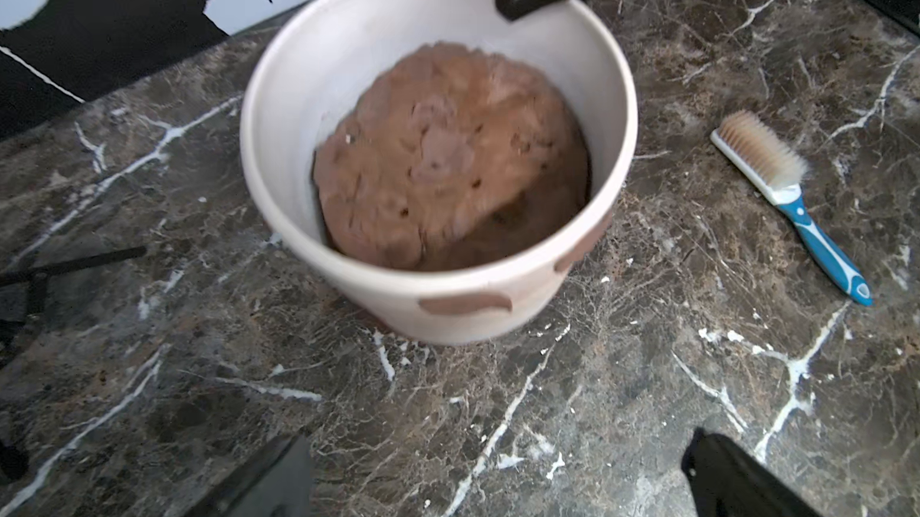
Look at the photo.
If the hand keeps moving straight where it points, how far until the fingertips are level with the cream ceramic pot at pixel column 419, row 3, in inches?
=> 9.3 in forward.
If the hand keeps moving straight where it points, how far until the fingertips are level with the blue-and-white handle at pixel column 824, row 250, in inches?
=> 9.5 in forward.
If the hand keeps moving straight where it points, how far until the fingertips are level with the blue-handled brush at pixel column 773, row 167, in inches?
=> 11.1 in forward.
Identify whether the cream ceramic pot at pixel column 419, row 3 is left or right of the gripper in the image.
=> Looks like left.
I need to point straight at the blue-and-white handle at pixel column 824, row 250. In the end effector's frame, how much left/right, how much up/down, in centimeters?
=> The gripper should go 29.0 cm right and 8.9 cm down.
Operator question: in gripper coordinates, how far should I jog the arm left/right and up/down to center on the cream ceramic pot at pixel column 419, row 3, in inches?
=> The sideways and vertical offset from the gripper's axis to the cream ceramic pot at pixel column 419, row 3 is 2.0 in left and 3.7 in up.
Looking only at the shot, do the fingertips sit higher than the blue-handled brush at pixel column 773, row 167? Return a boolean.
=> False.
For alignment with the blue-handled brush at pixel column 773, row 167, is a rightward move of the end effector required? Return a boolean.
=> True
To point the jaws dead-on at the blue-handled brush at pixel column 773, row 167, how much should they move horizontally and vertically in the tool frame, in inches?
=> The sideways and vertical offset from the gripper's axis to the blue-handled brush at pixel column 773, row 167 is 9.9 in right and 1.2 in down.
